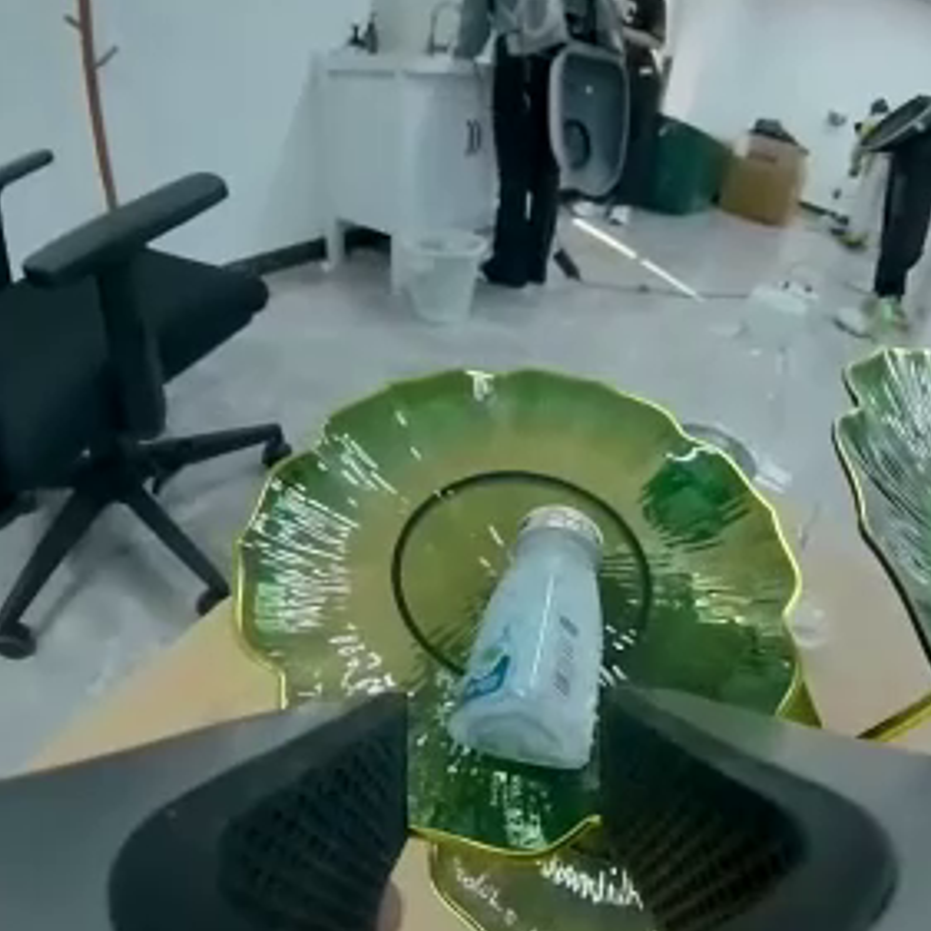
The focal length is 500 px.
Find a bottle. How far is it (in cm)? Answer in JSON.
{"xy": [528, 694], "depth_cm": 12.1}
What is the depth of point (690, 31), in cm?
356.0
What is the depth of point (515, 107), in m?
1.493
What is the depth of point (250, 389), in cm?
125.7
